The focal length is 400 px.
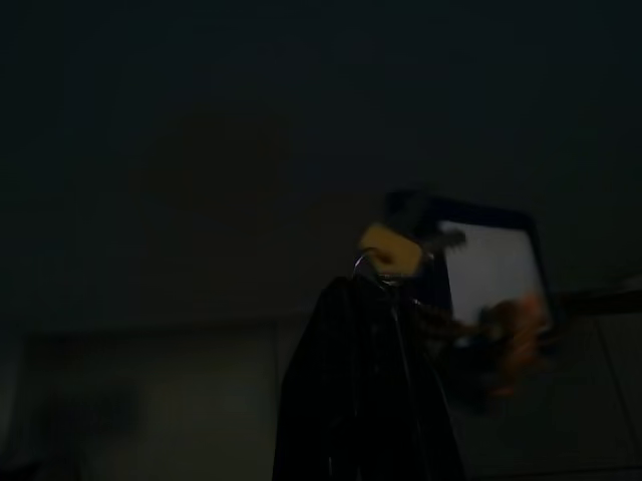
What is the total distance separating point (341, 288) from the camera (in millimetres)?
100

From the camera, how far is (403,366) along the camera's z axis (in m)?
0.076

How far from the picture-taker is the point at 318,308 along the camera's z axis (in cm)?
9.6

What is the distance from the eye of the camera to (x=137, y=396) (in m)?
0.749
